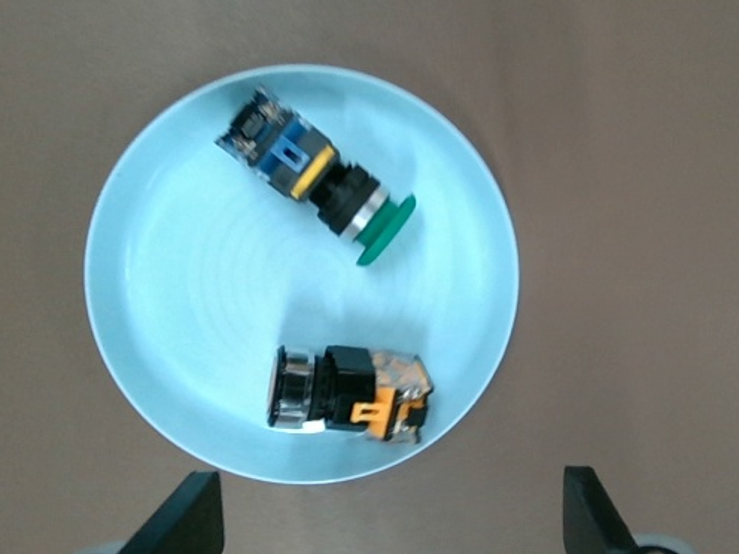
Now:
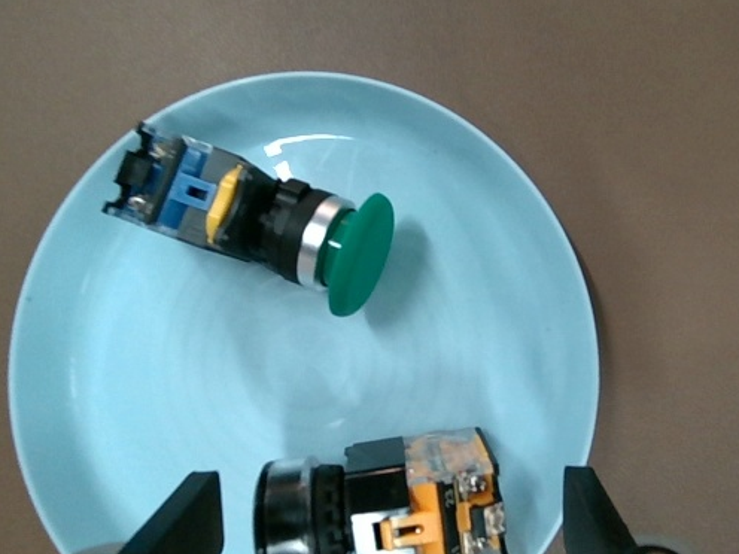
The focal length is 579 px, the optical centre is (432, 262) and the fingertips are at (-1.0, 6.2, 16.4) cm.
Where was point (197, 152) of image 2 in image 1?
[299, 124]
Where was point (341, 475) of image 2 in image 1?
[333, 368]
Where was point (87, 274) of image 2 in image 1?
[161, 166]
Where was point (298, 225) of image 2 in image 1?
[356, 204]
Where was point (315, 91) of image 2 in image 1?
[383, 97]
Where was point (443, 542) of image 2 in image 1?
[386, 423]
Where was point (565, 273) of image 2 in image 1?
[507, 279]
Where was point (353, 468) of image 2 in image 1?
[342, 365]
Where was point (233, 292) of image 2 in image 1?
[273, 214]
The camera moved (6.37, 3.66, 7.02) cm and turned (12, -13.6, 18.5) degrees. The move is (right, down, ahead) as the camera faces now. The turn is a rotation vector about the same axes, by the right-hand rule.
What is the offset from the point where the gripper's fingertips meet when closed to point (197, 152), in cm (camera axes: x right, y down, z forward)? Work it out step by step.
In image 1: (299, 124)
Lens distortion: small
Without the rotation = (299, 124) rotated by (-12, 13.6, -18.5) degrees = (422, 274)
Parallax in x = 422 - 197 = 225 px
Pixels from centre = 422 - 432 = -10 px
Depth = (focal length * move right - pixels from centre * move ahead) / parallax = (579 * 6.37 - (-10) * 7.02) / 225 = (3688.23 - (-70.2)) / 225 = 3758.43 / 225 = 16.7 cm
Right of the camera = (x - centre x) * depth / focal length = (197 - 432) * 16.7 / 579 = -6.8 cm
Down from the camera = (y - centre y) * depth / focal length = (152 - 262) * 16.7 / 579 = -3.2 cm
From the fingertips = (right, down, depth) - fingertips = (-6.8, -3.2, 16.7) - (-1.0, 6.2, 16.4) = (-5.8, -9.4, 0.3) cm
Would closing now pinch that exact spot? no
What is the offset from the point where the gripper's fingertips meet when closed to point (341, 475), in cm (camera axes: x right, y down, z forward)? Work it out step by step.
In image 1: (333, 368)
Lens distortion: small
Without the rotation = (333, 368) rotated by (-12, 13.6, -18.5) degrees = (529, 503)
Parallax in x = 529 - 341 = 188 px
Pixels from centre = 529 - 432 = 97 px
Depth = (focal length * move right - pixels from centre * move ahead) / parallax = (579 * 6.37 - 97 * 7.02) / 188 = (3688.23 - 680.94) / 188 = 3007.29 / 188 = 16.0 cm
Right of the camera = (x - centre x) * depth / focal length = (341 - 432) * 16.0 / 579 = -2.5 cm
Down from the camera = (y - centre y) * depth / focal length = (475 - 262) * 16.0 / 579 = 5.9 cm
From the fingertips = (right, down, depth) - fingertips = (-2.5, 5.9, 16.0) - (-1.0, 6.2, 16.4) = (-1.5, -0.3, -0.4) cm
Would closing now pinch that exact spot? yes
